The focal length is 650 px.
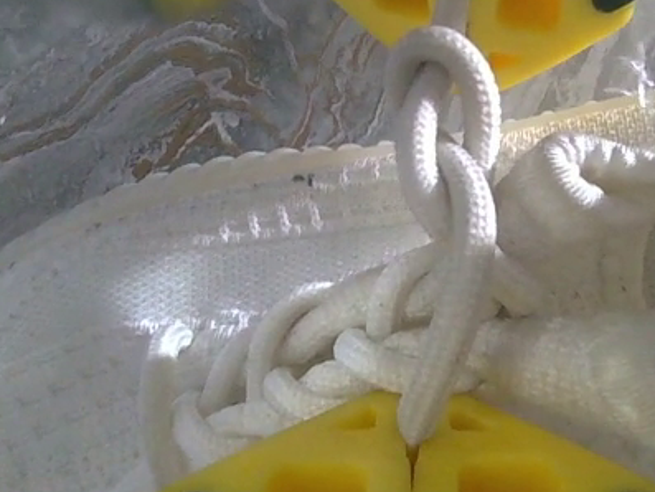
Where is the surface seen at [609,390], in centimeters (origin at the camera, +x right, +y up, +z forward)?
(3.1, -1.6, 6.9)

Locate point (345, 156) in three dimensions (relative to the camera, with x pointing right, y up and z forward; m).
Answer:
(0.004, 0.018, 0.127)

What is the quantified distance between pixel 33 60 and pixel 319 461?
15.2 cm

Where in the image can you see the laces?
[446, 203]

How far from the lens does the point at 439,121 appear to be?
0.079 meters

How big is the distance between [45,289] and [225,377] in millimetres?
49

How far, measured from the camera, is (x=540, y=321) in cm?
7.8

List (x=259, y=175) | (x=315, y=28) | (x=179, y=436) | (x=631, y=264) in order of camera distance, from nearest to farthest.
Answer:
(x=631, y=264) < (x=179, y=436) < (x=259, y=175) < (x=315, y=28)

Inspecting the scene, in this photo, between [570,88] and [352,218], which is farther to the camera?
[570,88]

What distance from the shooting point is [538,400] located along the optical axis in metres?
0.077

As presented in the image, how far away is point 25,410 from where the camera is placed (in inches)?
5.50

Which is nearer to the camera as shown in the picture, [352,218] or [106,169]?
[352,218]

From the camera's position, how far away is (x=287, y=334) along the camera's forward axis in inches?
4.06

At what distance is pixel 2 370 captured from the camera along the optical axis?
0.459 feet

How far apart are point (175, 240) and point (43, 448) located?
1.94 inches

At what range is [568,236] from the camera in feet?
0.244

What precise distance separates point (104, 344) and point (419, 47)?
3.50 inches

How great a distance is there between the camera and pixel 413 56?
0.078 m
